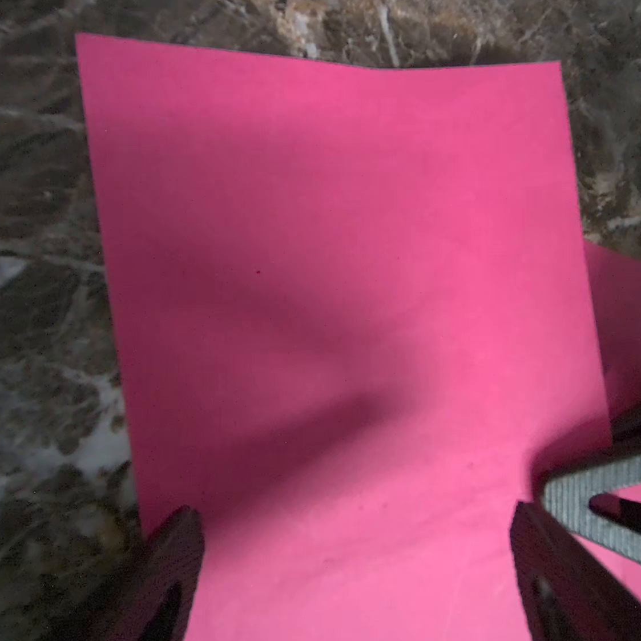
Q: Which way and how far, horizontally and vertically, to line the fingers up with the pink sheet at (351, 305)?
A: 0.0 inches left and 1.4 inches up.
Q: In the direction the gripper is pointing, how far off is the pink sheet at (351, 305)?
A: ~1.6 inches.
